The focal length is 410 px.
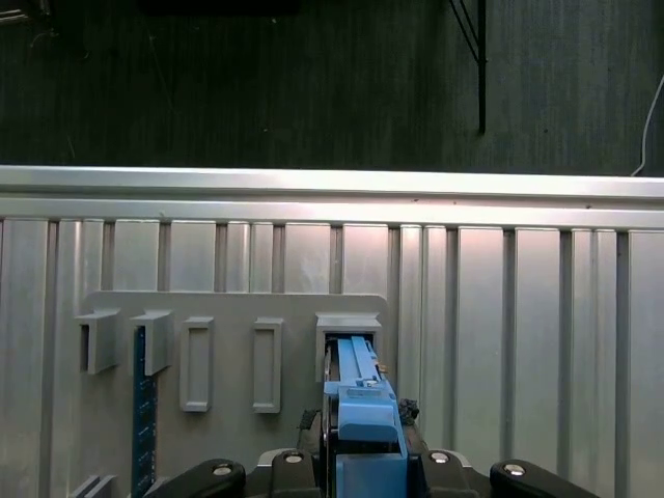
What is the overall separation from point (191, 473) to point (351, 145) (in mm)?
1073

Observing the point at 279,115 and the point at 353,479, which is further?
the point at 279,115

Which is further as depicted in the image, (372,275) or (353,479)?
(372,275)

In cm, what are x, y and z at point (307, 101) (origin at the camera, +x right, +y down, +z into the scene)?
(-6.7, -41.5, 111.3)

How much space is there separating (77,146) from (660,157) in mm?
1606

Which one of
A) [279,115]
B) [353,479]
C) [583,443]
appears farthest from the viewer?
[279,115]

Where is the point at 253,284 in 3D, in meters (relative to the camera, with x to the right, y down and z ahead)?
(-0.054, 0.021, 0.281)

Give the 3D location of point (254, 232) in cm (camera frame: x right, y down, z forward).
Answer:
(-5.3, -1.4, 28.2)

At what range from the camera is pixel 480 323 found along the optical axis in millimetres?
282

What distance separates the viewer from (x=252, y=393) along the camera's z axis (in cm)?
27.1

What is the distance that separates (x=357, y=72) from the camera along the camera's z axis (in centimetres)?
111.6

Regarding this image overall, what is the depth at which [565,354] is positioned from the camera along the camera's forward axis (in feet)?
0.924

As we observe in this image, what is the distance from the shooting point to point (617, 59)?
112.4cm

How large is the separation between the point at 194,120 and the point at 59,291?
3.080 feet

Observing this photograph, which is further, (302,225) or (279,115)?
(279,115)

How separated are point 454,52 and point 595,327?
3.426 feet

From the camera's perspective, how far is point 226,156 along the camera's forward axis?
3.649ft

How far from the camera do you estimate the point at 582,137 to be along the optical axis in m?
1.116

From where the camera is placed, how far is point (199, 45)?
111.6 centimetres

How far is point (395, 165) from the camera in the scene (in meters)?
1.111

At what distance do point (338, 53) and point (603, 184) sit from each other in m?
0.987

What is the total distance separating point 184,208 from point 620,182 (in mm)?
304

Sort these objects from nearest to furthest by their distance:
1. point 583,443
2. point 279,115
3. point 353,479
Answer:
point 353,479 < point 583,443 < point 279,115
